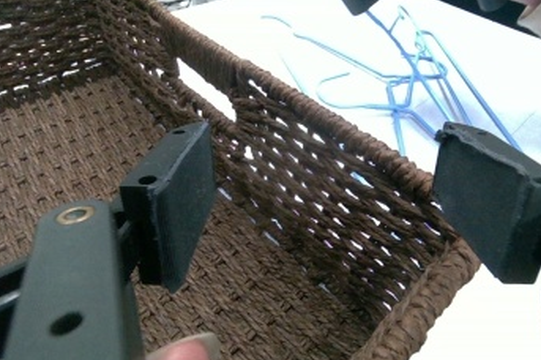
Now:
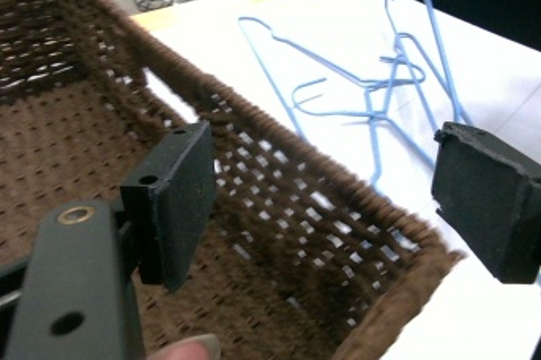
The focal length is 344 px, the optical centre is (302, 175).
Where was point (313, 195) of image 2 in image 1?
[352, 174]
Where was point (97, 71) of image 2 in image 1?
[126, 66]
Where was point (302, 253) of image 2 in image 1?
[336, 235]
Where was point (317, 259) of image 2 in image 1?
[355, 239]
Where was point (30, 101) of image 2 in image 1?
[64, 95]
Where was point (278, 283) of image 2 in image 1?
[308, 269]
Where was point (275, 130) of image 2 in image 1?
[315, 110]
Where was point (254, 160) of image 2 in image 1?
[292, 143]
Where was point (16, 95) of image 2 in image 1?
[50, 90]
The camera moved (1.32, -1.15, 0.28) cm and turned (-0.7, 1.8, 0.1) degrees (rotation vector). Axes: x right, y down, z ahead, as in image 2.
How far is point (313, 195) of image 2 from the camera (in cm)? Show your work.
In image 1: (352, 174)
Lens distortion: small
Corrected for the turn = (352, 174) rotated by (0.7, -1.8, -0.1) degrees = (341, 170)
Parallax in x = 341 - 313 = 28 px
Pixels from centre = 341 - 302 = 39 px
Depth = (focal length · move right - pixels from centre · move ahead) / parallax = (344 · 1.32 - 39 · 0.28) / 28 = (454.08 - 10.92) / 28 = 443.16 / 28 = 15.8 cm
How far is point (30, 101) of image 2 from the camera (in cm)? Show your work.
In image 1: (64, 95)
Lens distortion: small
Corrected for the turn = (64, 95) rotated by (0.7, -1.8, -0.1) degrees = (47, 89)
Parallax in x = 47 - 30 = 17 px
Pixels from centre = 47 - 302 = -255 px
Depth = (focal length · move right - pixels from centre · move ahead) / parallax = (344 · 1.32 - (-255) · 0.28) / 17 = (454.08 - (-71.4)) / 17 = 525.48 / 17 = 30.9 cm
